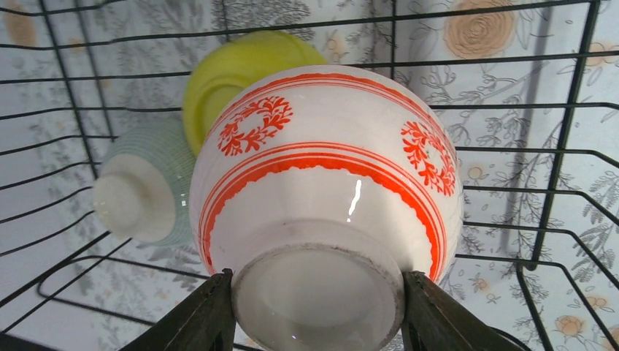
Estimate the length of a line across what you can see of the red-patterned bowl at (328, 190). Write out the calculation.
Real size ≈ 9.6 cm
Edges: (190, 208), (462, 208)
Size in the image = 462 - 190 = 272 px
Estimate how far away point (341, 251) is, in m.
0.078
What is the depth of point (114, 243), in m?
0.377
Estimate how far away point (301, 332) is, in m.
0.096
